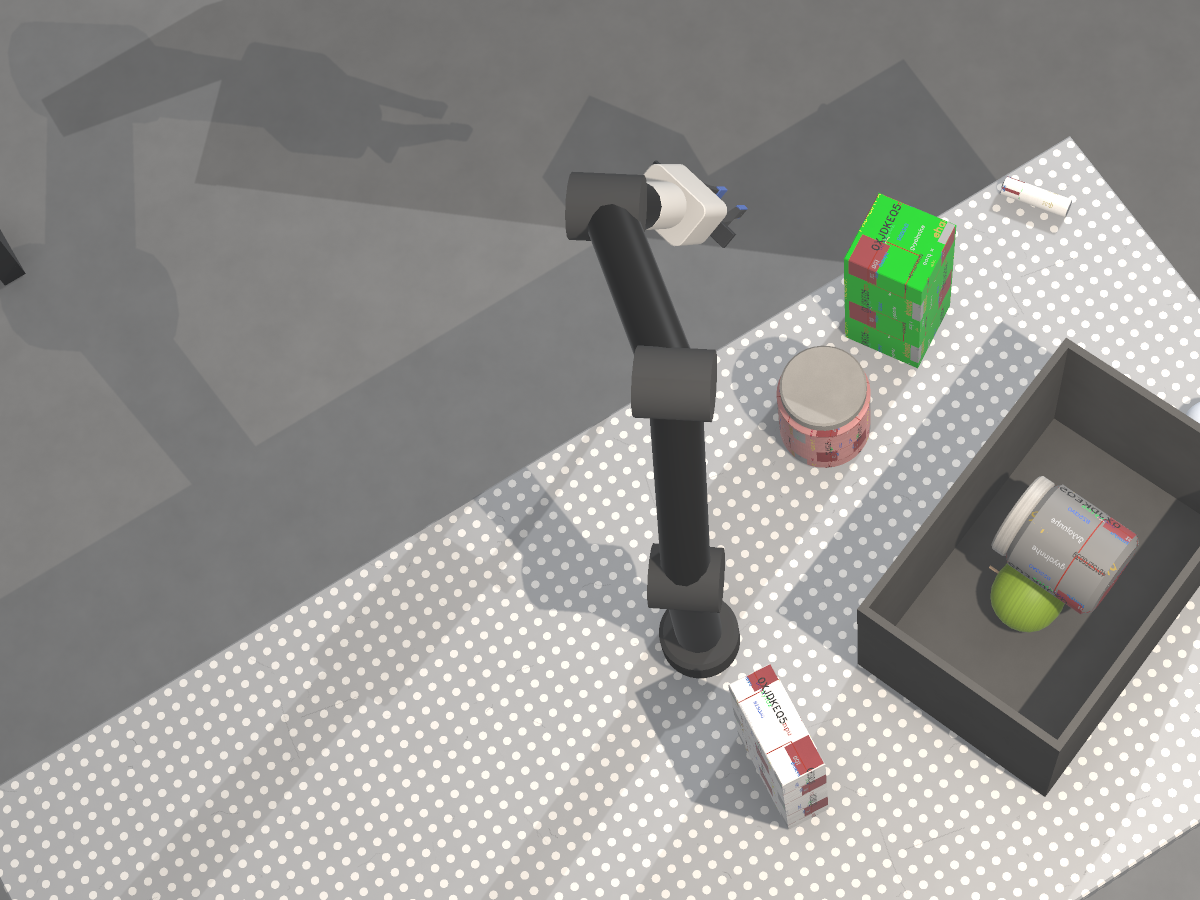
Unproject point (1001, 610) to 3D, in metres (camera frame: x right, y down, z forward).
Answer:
(0.350, 0.140, 2.123)

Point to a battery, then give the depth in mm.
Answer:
[1036,196], 2292 mm

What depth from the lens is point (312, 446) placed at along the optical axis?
3081 mm

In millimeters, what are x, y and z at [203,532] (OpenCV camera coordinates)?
(-497, 103, 3055)

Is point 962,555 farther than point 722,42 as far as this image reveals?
No

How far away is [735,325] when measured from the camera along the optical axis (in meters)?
3.080

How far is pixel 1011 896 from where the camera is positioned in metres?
2.085

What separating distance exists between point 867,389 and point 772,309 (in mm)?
925

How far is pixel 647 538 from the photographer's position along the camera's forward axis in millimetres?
2231

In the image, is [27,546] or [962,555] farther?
[27,546]

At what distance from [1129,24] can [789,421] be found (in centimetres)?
125.0

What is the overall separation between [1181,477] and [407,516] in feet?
3.834

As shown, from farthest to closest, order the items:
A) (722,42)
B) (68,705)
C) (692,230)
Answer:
(722,42) > (68,705) > (692,230)

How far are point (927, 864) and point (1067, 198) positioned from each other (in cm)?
64.2

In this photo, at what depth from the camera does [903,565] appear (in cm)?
203.1

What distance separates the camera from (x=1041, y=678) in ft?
7.040

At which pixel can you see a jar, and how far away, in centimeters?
[824,406], 214.6 centimeters

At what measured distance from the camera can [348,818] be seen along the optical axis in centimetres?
216.9

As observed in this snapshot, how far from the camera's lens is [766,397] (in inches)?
89.28
